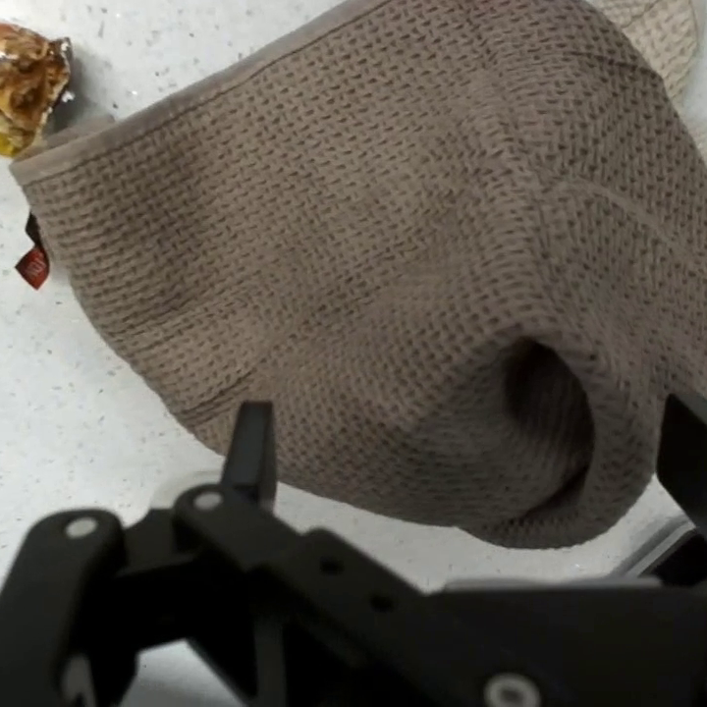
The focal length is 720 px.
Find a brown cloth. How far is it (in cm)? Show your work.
Pixel: (390, 239)
Edge pixels: (171, 410), (700, 161)
Apparent size = √((700 - 171)² + (410 - 161)²) = 585 px
Real size ≈ 20.0 cm
Distance from the camera = focal length × real size / apparent size = 720 × 20.0 / 585 = 24.6 cm
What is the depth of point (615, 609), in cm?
8.9
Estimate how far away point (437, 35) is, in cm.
24.5
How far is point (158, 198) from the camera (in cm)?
25.3
